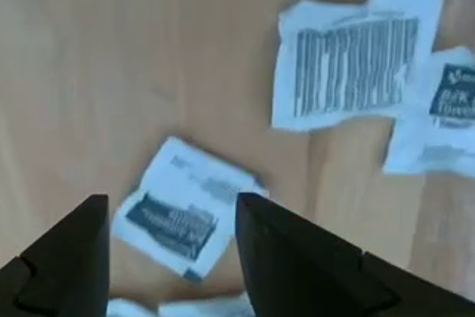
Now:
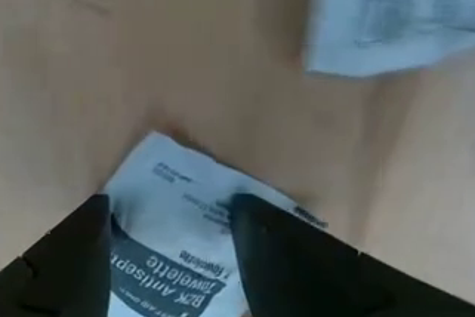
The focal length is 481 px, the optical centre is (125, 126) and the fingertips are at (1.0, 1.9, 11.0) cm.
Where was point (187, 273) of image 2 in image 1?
[193, 219]
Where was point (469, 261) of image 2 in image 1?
[384, 229]
